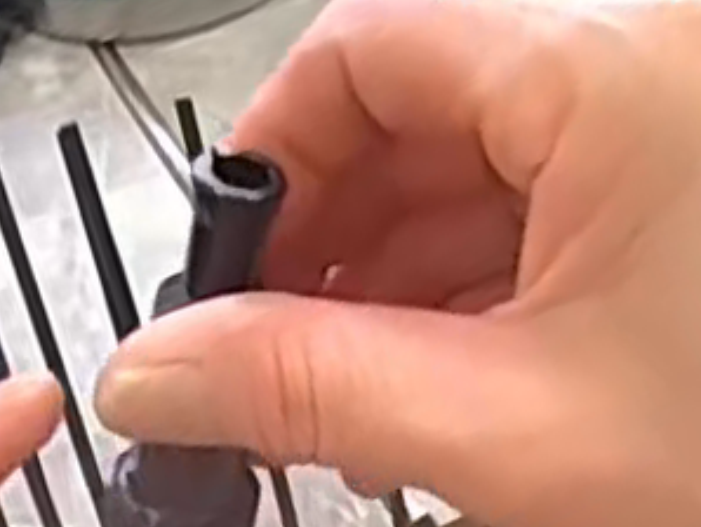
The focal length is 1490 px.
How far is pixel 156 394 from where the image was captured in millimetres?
203

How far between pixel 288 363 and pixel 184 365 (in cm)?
1.5

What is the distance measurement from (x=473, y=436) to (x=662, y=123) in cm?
4.6

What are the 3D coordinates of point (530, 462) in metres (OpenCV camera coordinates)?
(0.023, 0.025, 0.190)

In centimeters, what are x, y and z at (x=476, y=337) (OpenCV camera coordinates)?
(1.7, 1.0, 19.7)

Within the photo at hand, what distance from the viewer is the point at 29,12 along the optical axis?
0.535 metres

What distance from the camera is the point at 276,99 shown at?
212 mm

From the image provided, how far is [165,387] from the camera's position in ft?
0.666

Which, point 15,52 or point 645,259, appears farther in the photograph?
point 15,52

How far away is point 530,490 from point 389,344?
27mm

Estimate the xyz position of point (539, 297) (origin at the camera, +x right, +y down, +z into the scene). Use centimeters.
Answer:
(2.5, 0.4, 19.6)

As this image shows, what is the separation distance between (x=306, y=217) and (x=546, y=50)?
2.15 inches

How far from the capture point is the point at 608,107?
7.19 inches

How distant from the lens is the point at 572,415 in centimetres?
18.9

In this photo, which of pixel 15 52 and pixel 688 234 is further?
pixel 15 52

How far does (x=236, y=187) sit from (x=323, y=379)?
3.0cm

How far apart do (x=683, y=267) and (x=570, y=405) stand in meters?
0.023

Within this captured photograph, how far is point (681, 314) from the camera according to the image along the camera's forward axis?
0.184m

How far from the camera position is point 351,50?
7.95 inches

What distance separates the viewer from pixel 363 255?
240 mm

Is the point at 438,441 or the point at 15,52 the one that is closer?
the point at 438,441
